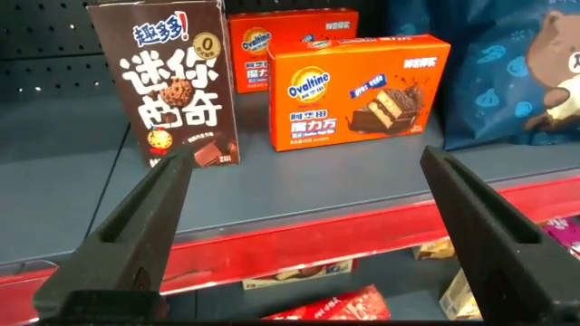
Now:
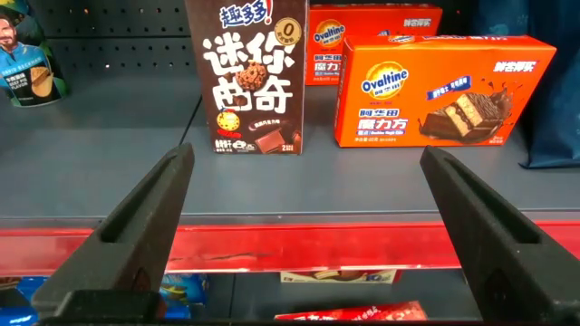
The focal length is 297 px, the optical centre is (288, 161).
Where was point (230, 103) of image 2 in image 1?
[159, 121]
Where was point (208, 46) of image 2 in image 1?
[126, 66]
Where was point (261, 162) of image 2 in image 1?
[201, 176]
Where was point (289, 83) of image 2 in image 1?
[216, 96]
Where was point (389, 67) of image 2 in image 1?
[311, 71]
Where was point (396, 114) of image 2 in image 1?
[325, 115]
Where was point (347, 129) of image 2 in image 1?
[281, 133]
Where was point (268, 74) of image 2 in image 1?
[194, 89]
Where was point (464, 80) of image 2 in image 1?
[380, 77]
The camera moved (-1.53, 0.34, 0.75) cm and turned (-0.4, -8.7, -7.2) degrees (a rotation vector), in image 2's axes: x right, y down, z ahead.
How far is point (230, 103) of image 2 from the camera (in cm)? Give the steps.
Match in image 1: (159, 121)
Lens distortion: small
Without the rotation = (159, 121) rotated by (0.4, 8.7, 7.2) degrees = (215, 109)
Disparity in x = 215 - 230 = -15 px
Pixels from centre = 215 - 288 = -73 px
Depth = (focal length * move right - pixels from centre * move ahead) / disparity = (297 * (-1.53) - (-73) * 0.75) / (-15) = (-454.41 - (-54.75)) / (-15) = -399.66 / (-15) = 26.6 cm
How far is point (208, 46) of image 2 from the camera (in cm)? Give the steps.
Match in image 1: (126, 66)
Lens distortion: small
Without the rotation = (126, 66) rotated by (0.4, 8.7, 7.2) degrees = (192, 54)
Disparity in x = 192 - 208 = -16 px
Pixels from centre = 192 - 288 = -96 px
Depth = (focal length * move right - pixels from centre * move ahead) / disparity = (297 * (-1.53) - (-96) * 0.75) / (-16) = (-454.41 - (-72)) / (-16) = -382.41 / (-16) = 23.9 cm
